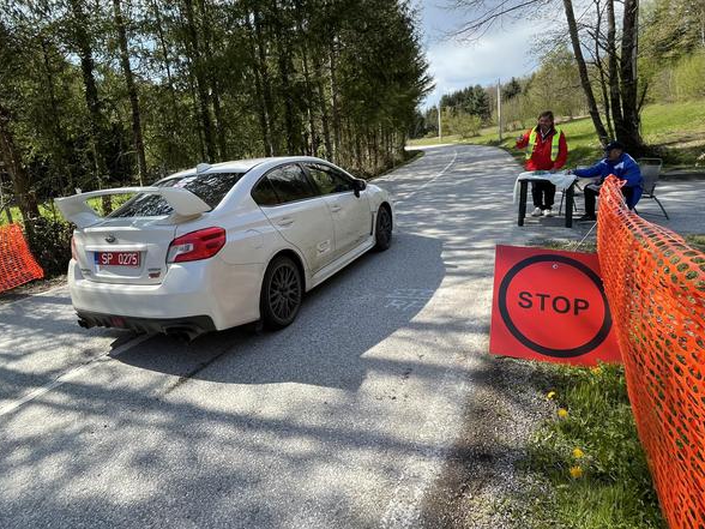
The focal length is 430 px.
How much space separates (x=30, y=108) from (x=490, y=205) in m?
9.80

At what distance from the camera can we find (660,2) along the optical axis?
50.2 ft

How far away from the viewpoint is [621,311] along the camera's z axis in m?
2.57

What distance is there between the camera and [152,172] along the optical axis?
41.4 ft

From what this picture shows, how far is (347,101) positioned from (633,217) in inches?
689

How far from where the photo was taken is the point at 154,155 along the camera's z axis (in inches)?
469

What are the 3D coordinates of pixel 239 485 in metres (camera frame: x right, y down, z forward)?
(-0.59, 1.14, 2.21)

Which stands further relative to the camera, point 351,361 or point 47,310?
point 47,310

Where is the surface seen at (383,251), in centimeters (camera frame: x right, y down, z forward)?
(45, -20, 638)

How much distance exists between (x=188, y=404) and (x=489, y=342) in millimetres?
2239

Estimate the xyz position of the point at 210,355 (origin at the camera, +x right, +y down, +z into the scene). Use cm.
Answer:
(-121, 78, 365)

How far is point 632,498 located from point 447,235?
537 cm

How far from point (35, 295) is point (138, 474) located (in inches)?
190

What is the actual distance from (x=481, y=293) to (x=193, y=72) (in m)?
10.4

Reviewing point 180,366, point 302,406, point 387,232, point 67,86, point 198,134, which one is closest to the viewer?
point 302,406

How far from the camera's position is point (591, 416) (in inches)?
95.4

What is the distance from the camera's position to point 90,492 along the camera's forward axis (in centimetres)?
224

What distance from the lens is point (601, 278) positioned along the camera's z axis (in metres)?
3.14

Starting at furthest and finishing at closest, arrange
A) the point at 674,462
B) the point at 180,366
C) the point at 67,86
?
the point at 67,86, the point at 180,366, the point at 674,462

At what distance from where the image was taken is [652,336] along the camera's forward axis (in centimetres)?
207

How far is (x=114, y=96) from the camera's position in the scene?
10377mm

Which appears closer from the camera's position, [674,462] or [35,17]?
[674,462]

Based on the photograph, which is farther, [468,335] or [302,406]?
[468,335]
